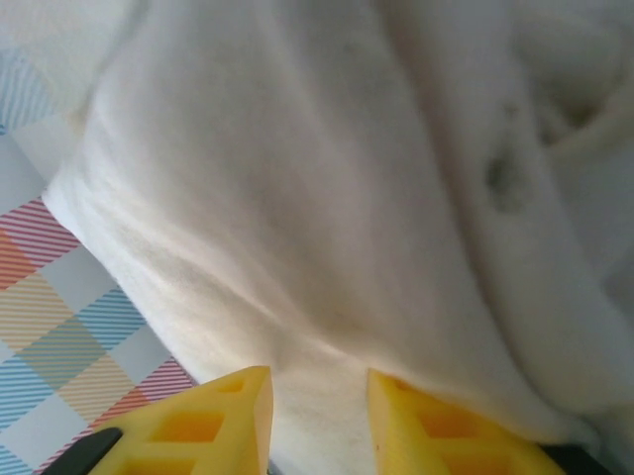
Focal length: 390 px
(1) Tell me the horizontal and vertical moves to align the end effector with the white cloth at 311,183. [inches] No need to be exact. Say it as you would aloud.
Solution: left zero inches, up two inches
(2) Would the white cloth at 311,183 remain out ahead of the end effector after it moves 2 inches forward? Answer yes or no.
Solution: no
